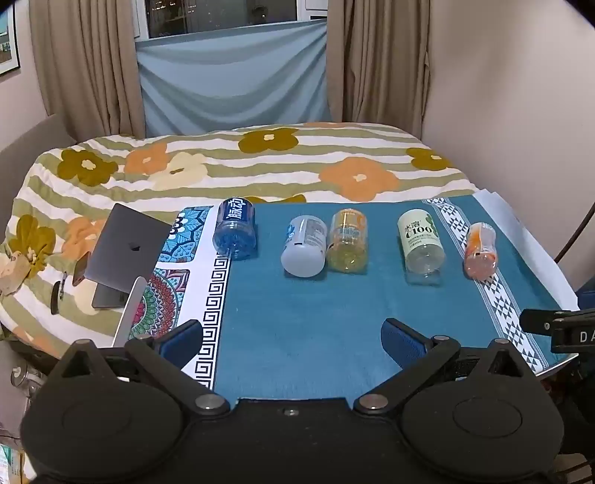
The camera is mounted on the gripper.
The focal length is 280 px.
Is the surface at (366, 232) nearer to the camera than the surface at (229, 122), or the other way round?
It's the surface at (366, 232).
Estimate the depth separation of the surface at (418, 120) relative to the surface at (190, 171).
It's 34.1 centimeters farther away.
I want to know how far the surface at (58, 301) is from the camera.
The depth is 58.8 centimeters.
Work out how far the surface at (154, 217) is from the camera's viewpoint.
It's 83.3 centimeters away.
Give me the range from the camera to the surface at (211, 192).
Its depth is about 90.4 centimeters.
